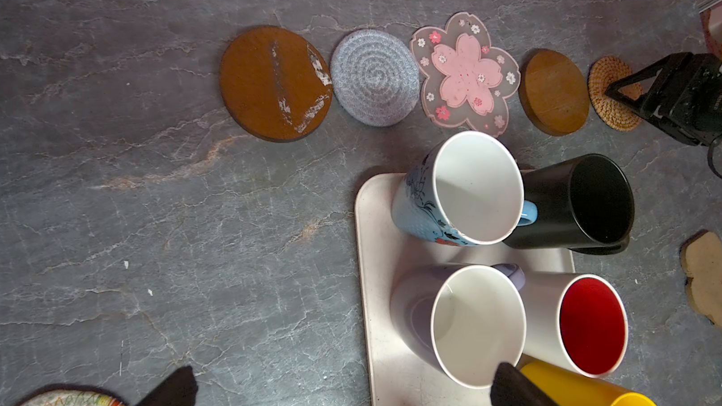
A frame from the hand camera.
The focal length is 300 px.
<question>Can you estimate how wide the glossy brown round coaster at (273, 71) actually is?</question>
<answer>0.110 metres.</answer>
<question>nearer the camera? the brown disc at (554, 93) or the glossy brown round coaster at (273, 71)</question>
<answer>The glossy brown round coaster.</answer>
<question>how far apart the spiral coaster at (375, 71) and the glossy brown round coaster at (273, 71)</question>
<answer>0.111 metres.</answer>
